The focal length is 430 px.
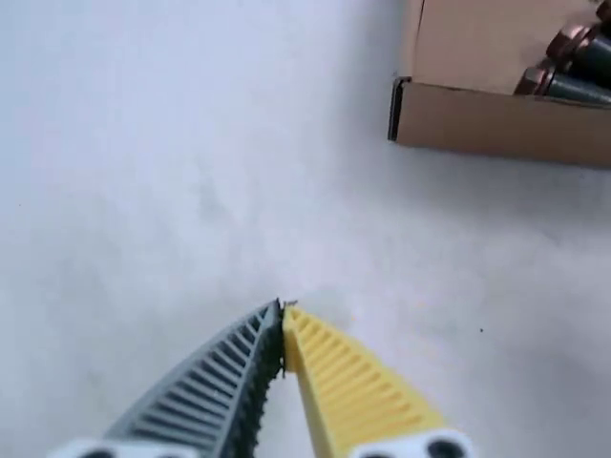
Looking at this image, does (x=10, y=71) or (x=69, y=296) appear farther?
(x=10, y=71)

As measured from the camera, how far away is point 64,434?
158 mm

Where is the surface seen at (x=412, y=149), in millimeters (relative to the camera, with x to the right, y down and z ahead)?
(44, -33, 177)

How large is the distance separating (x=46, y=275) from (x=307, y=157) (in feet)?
0.39

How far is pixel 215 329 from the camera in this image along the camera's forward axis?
0.16 m

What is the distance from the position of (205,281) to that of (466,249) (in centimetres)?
10.0

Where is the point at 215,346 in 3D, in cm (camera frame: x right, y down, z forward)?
(-2.2, 2.8, 10.4)

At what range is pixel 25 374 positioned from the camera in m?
0.17

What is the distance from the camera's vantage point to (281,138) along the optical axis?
18.7cm

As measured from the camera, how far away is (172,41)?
0.21 meters

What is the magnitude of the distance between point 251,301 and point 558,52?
157 millimetres

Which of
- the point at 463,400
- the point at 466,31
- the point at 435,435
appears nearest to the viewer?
the point at 435,435

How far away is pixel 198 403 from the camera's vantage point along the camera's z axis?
8.7 cm

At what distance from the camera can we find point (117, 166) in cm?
19.3

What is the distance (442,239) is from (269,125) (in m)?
0.09

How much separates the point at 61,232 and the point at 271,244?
0.09m

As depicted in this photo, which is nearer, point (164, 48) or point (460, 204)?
point (460, 204)

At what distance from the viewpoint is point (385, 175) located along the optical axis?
175 millimetres

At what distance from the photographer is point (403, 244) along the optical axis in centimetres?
16.4

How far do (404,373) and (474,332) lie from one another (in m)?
0.03

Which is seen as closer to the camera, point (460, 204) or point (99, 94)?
point (460, 204)

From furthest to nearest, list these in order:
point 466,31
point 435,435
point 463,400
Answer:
point 466,31 → point 463,400 → point 435,435

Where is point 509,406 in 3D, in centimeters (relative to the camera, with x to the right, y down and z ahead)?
(6.6, 5.7, 14.1)
